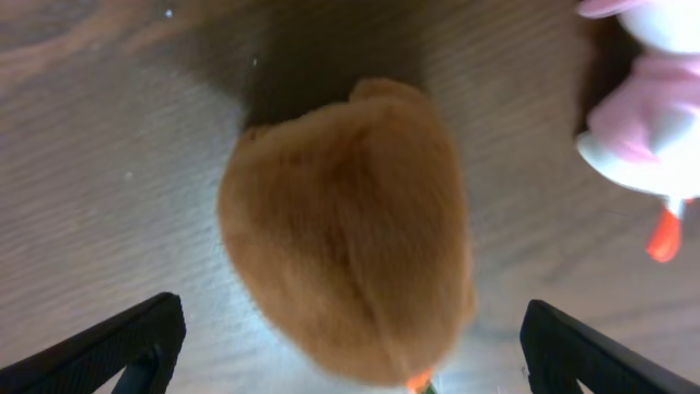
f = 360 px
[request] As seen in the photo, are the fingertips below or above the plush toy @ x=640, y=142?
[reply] below
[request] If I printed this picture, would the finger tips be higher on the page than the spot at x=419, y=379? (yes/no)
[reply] yes
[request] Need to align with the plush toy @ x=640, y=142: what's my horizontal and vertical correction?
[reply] right by 116 millimeters and up by 32 millimeters
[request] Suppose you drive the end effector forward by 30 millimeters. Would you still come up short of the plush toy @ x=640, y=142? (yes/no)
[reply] yes
